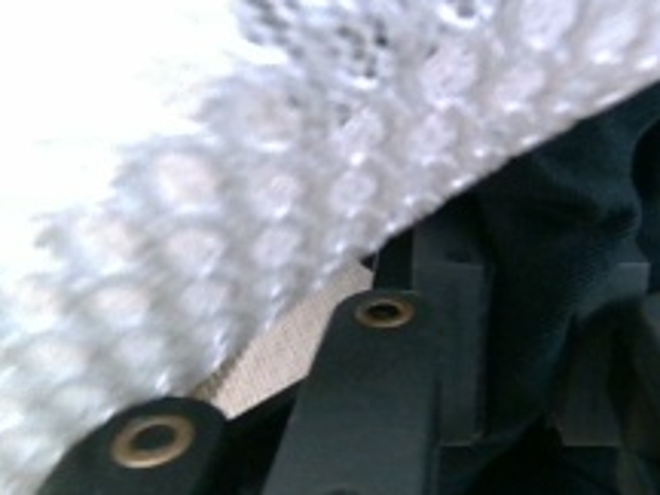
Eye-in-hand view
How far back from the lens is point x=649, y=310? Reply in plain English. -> The distance from the camera to point x=649, y=310 is 7.4 cm.
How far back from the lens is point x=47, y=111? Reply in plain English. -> The distance from the camera to point x=47, y=111 is 7.0 cm.
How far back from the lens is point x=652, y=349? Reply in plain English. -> The distance from the camera to point x=652, y=349 is 6.9 cm.
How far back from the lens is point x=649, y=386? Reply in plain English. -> The distance from the camera to point x=649, y=386 is 6.9 cm.
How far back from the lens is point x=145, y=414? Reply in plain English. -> The distance from the camera to point x=145, y=414 is 7.1 cm.
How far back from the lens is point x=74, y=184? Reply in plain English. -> The distance from the camera to point x=74, y=184 is 7.1 cm.
